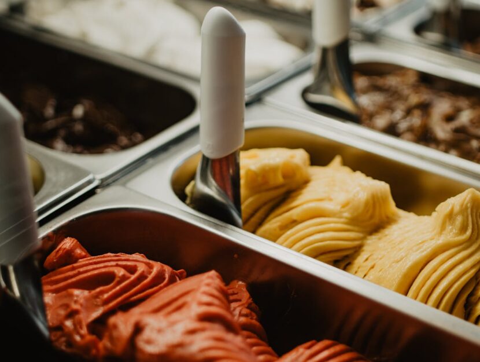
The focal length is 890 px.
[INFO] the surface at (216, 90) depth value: 66 cm.
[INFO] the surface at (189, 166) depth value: 81 cm.
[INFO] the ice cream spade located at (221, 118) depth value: 67 cm.
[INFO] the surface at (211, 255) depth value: 71 cm.
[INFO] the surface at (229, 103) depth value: 67 cm.
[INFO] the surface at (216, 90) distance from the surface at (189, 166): 16 cm.
